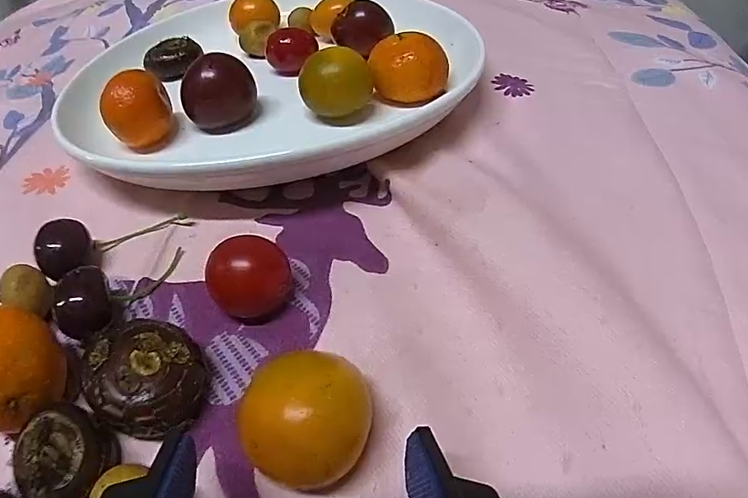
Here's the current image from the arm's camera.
To get to the white plate @ (310, 150) in this view, which way must the orange fruit @ (3, 358) slide, left or right? Right
Would getting the orange-yellow fruit @ (306, 406) to the yellow-green fruit @ (21, 287) involve moving it closer to the camera or farther from the camera? Farther
Is the orange fruit @ (3, 358) sitting left or right of the orange-yellow fruit @ (306, 406) in the photo? Left
On screen, must the white plate @ (310, 150) move down or up to reach the orange fruit @ (3, 358)? Down
The white plate @ (310, 150) remains still. In the picture, must the yellow-green fruit @ (21, 287) travel down or up to get to it? Up
Relative to the white plate @ (310, 150), is the orange-yellow fruit @ (306, 406) farther from or closer to the camera? Closer
